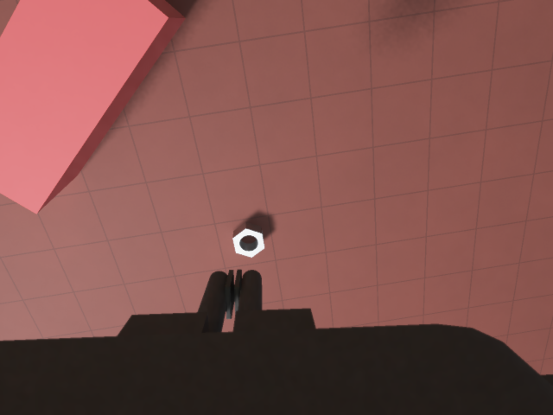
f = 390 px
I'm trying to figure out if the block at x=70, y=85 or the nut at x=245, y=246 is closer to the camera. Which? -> block
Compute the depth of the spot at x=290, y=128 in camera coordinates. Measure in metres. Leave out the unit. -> 0.199
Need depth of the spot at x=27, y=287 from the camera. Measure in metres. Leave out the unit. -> 0.228
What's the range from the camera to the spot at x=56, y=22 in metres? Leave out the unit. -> 0.132
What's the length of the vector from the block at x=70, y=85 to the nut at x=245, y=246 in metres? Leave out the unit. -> 0.119
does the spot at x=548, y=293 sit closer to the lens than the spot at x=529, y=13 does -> No.
